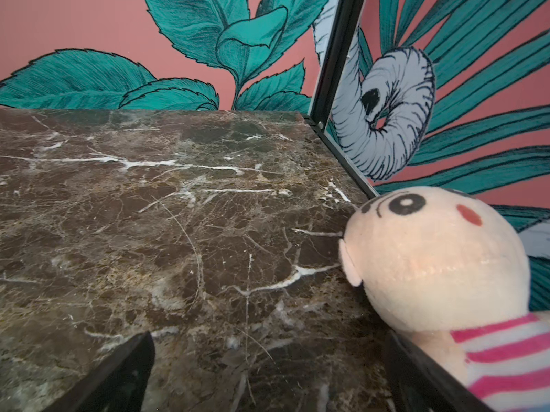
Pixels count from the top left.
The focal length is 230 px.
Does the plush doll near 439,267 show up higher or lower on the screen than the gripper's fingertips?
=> higher
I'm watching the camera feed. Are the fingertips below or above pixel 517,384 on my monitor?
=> above
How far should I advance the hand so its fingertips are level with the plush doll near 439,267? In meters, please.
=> 0.038m
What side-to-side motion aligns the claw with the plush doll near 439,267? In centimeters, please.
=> 9.6cm right
